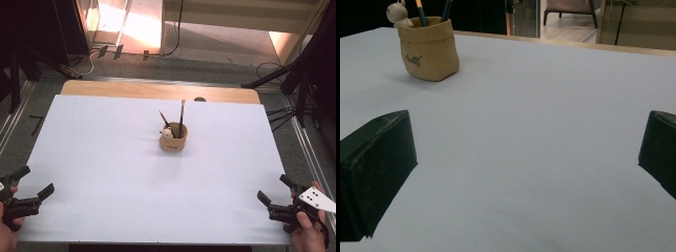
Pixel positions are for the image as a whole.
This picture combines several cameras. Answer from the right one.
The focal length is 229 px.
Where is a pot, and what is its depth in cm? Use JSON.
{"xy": [428, 50], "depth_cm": 30.8}
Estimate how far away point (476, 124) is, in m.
0.24
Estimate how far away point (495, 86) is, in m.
0.31
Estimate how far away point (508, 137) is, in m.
0.22
